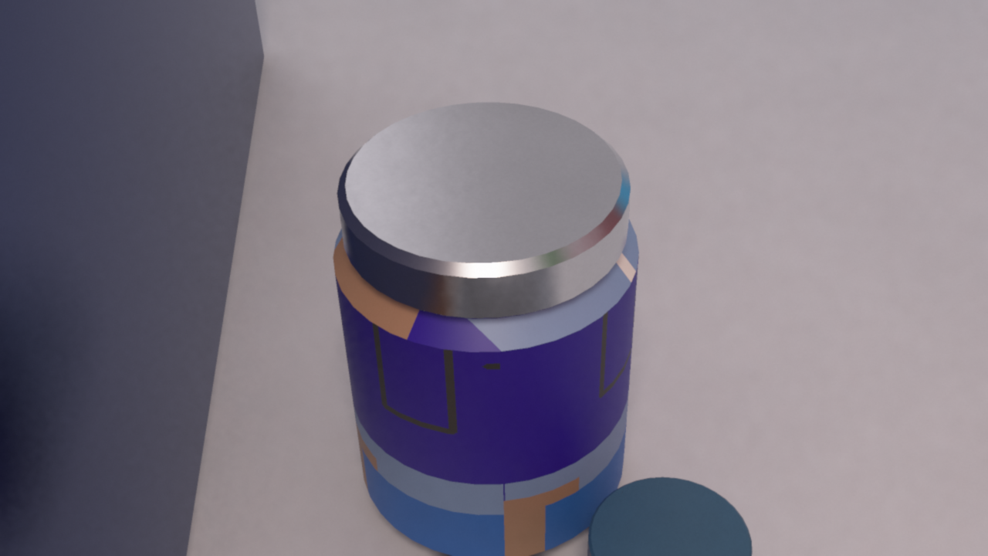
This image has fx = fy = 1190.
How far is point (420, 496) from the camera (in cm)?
28.5
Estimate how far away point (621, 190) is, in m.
0.26
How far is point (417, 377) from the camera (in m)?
0.26
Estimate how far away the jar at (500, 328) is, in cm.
27.1
